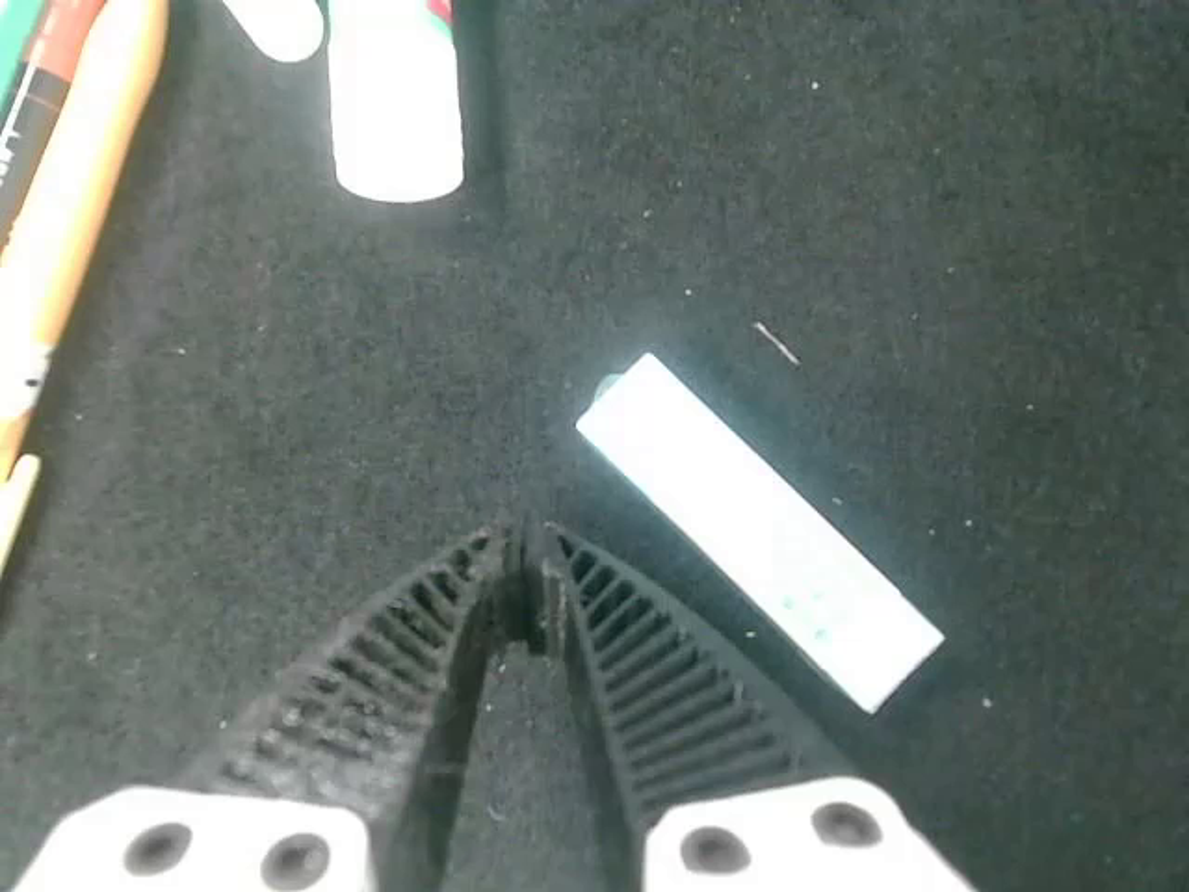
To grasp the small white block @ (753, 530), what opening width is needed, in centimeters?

About 1.6 centimeters

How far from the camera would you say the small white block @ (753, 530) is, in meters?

About 0.124 meters

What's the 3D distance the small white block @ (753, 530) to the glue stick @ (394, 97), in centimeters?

About 8.7 centimeters

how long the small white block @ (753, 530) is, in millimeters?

About 60 millimeters

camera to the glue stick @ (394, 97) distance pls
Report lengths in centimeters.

About 13.3 centimeters

